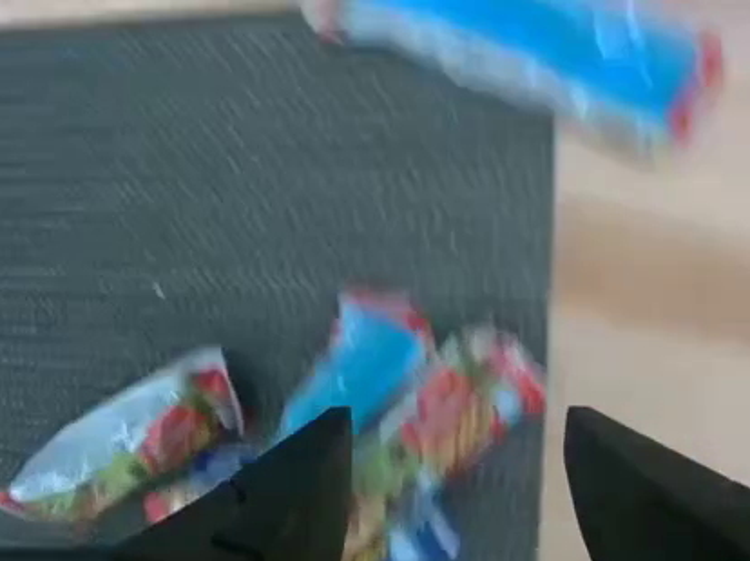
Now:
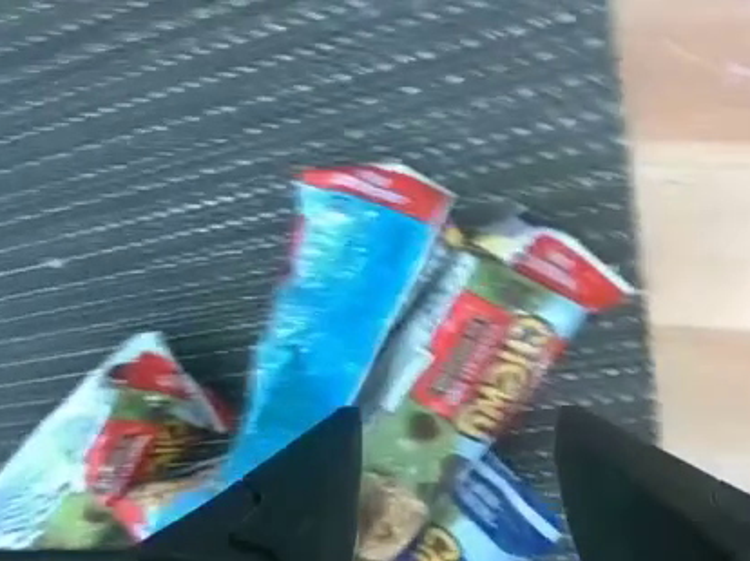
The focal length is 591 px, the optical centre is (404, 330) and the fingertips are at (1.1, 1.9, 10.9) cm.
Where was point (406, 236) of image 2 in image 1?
[405, 342]
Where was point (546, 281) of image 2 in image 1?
[499, 375]
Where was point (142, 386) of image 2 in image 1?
[199, 386]
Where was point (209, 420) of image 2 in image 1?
[236, 426]
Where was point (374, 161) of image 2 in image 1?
[393, 286]
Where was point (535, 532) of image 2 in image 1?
[440, 549]
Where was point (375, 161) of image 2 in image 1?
[394, 287]
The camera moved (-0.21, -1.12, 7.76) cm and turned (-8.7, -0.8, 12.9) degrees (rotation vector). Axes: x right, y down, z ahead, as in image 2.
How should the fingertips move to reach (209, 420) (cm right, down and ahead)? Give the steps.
Match in image 1: (236, 426)
Lens distortion: small
Without the rotation = (236, 426) rotated by (8.7, 0.8, -12.9) degrees = (263, 369)
Shift in x = 263 - 209 = 54 px
Pixels from centre = 263 - 404 = -141 px
Depth = (focal length · move right - pixels from centre · move ahead) / shift = (591 · (-0.21) - (-141) · 7.76) / 54 = (-124.11 - (-1094.16)) / 54 = 970.05 / 54 = 18.0 cm
Right of the camera = (x - centre x) · depth / focal length = (209 - 404) · 18.0 / 591 = -5.9 cm
Down from the camera = (y - centre y) · depth / focal length = (420 - 330) · 18.0 / 591 = 2.7 cm
From the fingertips = (right, down, depth) - fingertips = (-5.9, 2.7, 18.0) - (1.1, 1.9, 10.9) = (-7.0, 0.8, 7.1) cm
Between the fingers? no
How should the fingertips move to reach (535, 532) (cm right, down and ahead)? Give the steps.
Match in image 1: (440, 549)
Lens distortion: small
Without the rotation = (440, 549) rotated by (8.7, 0.8, -12.9) degrees = (483, 439)
Shift in y = 439 - 532 = -93 px
Pixels from centre = 439 - 330 = 109 px
Depth = (focal length · move down - pixels from centre · move ahead) / shift = (591 · (-1.12) - 109 · 7.76) / (-93) = (-661.92 - 845.84) / (-93) = -1507.76 / (-93) = 16.2 cm
Right of the camera = (x - centre x) · depth / focal length = (535 - 404) · 16.2 / 591 = 3.6 cm
Down from the camera = (y - centre y) · depth / focal length = (532 - 330) · 16.2 / 591 = 5.5 cm
From the fingertips = (right, down, depth) - fingertips = (3.6, 5.5, 16.2) - (1.1, 1.9, 10.9) = (2.5, 3.6, 5.3) cm
Between the fingers? no
